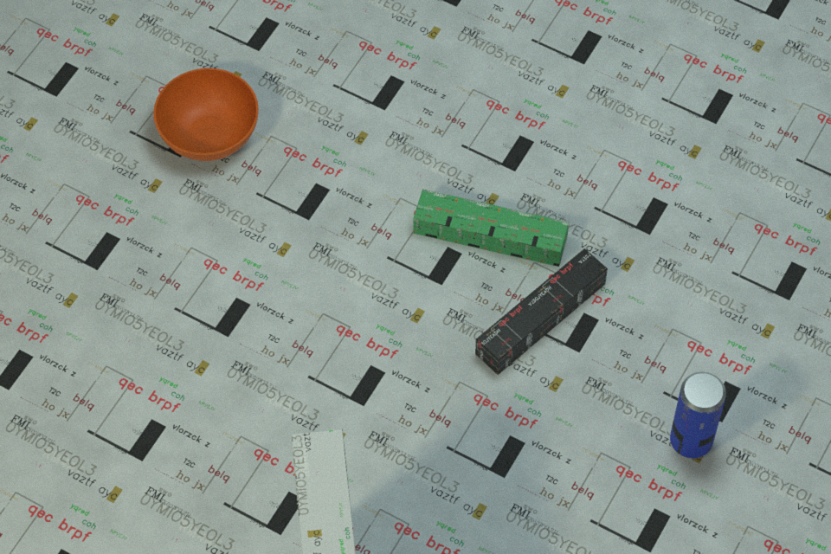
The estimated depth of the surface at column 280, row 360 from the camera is 8.9 feet.
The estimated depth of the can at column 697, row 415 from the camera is 8.3 feet.
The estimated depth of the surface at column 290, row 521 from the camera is 8.5 feet.
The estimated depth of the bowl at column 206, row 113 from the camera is 9.5 feet.
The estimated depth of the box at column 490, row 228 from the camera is 9.0 feet.
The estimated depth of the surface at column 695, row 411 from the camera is 8.3 feet.
